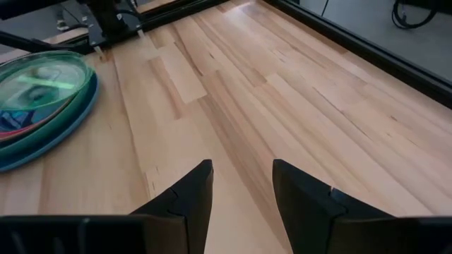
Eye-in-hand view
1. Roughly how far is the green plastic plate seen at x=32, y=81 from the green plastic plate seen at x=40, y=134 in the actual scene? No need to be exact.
distance from the green plastic plate seen at x=32, y=81 to the green plastic plate seen at x=40, y=134 is roughly 18 centimetres
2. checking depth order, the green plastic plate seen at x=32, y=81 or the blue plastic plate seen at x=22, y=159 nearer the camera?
In the comparison between the green plastic plate seen at x=32, y=81 and the blue plastic plate seen at x=22, y=159, the closer to the camera is the blue plastic plate.
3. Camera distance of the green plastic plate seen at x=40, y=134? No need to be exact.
From the viewpoint of this photo, the green plastic plate seen at x=40, y=134 is 34 centimetres away.
